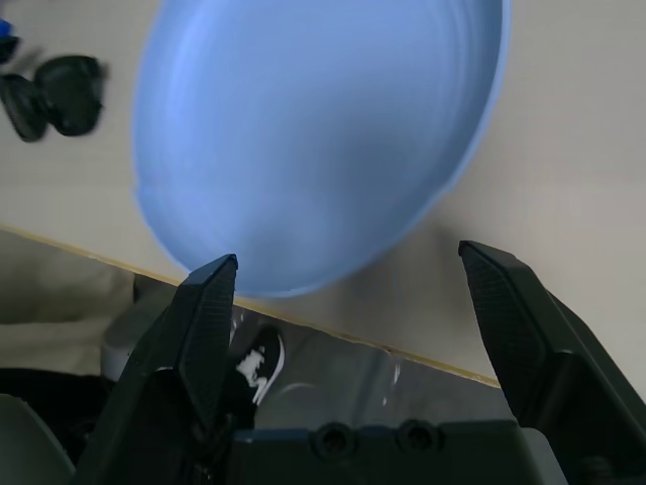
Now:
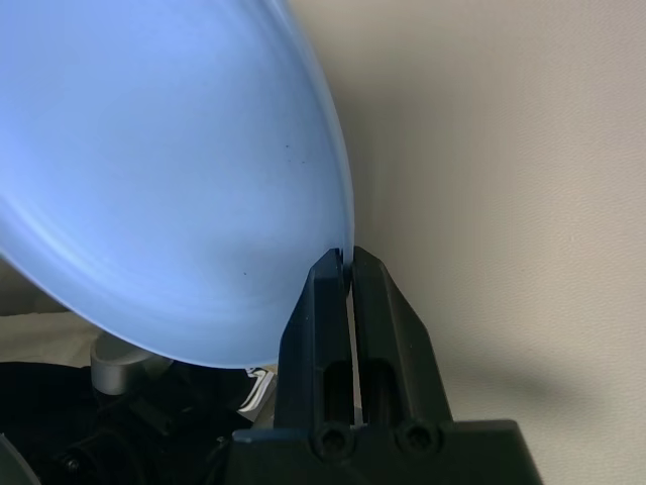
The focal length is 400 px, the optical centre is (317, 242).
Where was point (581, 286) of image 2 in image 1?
[572, 243]
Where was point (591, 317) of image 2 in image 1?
[582, 271]
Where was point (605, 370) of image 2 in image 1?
[594, 317]
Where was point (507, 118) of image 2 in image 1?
[505, 102]
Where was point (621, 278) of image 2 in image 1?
[606, 234]
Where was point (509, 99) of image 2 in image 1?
[506, 86]
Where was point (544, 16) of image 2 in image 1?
[535, 16]
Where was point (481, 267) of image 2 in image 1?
[484, 231]
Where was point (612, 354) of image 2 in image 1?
[600, 302]
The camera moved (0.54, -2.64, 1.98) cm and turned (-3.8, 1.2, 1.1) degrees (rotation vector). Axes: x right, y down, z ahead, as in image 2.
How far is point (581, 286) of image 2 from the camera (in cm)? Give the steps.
Match in image 1: (572, 243)
Lens distortion: small
Without the rotation = (572, 243) rotated by (3.8, -1.2, -1.1) degrees = (561, 212)
Shift in y = 212 - 286 = -74 px
Pixels from centre = 212 - 242 = -30 px
Depth = (focal length · move down - pixels from centre · move ahead) / shift = (400 · (-2.64) - (-30) · 1.98) / (-74) = (-1056 - (-59.4)) / (-74) = -996.6 / (-74) = 13.5 cm
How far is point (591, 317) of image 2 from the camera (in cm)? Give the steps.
Match in image 1: (582, 271)
Lens distortion: small
Without the rotation = (582, 271) rotated by (3.8, -1.2, -1.1) degrees = (570, 239)
Shift in y = 239 - 317 = -78 px
Pixels from centre = 239 - 242 = -3 px
Depth = (focal length · move down - pixels from centre · move ahead) / shift = (400 · (-2.64) - (-3) · 1.98) / (-78) = (-1056 - (-5.94)) / (-78) = -1050.06 / (-78) = 13.5 cm
